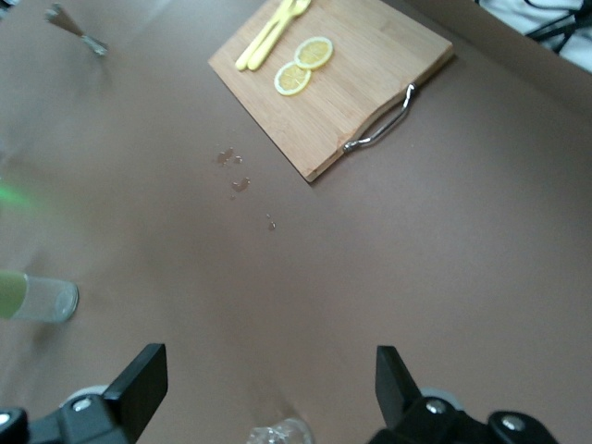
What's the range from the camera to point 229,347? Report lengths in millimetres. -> 451
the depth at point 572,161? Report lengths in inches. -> 13.5
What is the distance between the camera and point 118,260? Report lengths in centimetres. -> 59.6
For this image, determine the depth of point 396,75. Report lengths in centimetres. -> 44.2
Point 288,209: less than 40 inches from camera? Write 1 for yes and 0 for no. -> 1
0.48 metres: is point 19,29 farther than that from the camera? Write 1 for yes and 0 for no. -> 1
